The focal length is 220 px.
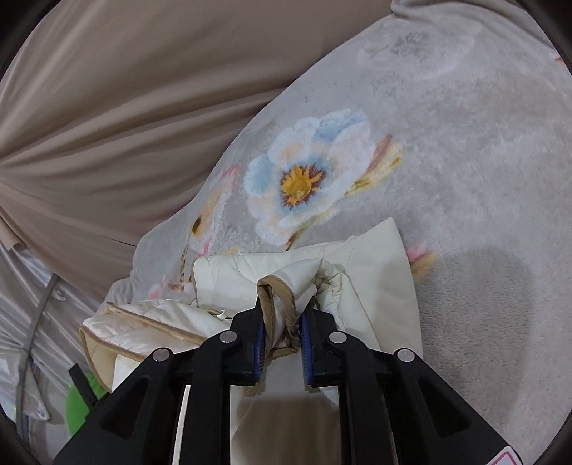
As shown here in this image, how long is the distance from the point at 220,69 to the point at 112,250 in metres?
0.626

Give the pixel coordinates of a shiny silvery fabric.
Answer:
(32, 322)

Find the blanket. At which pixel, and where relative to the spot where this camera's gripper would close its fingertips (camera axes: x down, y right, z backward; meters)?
[465,161], offset (-0.087, 0.111, 0.031)

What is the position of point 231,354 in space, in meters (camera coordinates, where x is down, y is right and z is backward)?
(0.041, -0.020, -0.070)

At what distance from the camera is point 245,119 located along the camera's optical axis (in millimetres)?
376

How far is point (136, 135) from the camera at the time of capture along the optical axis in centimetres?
32.3

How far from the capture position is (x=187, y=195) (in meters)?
0.487

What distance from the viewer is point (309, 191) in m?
0.202

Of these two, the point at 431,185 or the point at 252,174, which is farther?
the point at 252,174

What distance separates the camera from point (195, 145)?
0.387 meters

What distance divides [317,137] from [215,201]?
0.599 ft

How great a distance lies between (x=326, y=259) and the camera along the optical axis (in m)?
0.125

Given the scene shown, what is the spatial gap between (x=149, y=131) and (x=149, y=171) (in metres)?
0.100

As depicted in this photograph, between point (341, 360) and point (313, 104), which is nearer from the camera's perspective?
point (341, 360)

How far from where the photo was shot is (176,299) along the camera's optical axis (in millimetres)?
354

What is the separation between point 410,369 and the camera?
0.181 ft

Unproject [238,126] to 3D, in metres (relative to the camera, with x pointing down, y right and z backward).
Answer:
(-0.224, -0.093, -0.382)

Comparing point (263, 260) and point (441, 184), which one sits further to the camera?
point (263, 260)

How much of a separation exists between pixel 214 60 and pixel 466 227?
401 mm
